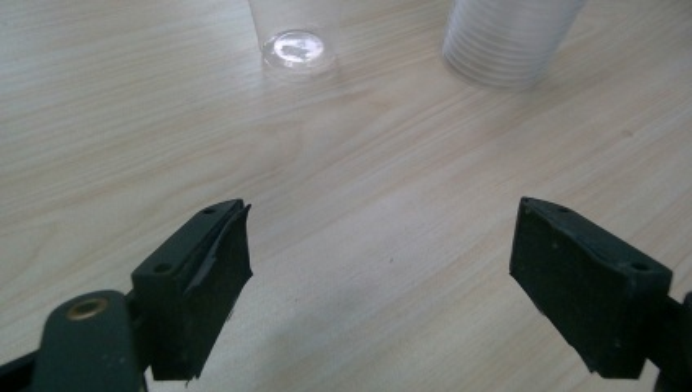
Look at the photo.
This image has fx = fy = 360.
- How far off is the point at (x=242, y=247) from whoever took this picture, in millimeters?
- About 94 mm
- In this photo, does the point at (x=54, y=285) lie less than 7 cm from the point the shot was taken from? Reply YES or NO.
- NO
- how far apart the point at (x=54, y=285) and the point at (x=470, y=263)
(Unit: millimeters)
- About 179 mm
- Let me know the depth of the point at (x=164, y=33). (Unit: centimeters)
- About 23.4 cm
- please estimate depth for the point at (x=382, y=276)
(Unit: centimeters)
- About 15.8 cm
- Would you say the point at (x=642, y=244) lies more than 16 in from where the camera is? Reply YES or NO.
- NO
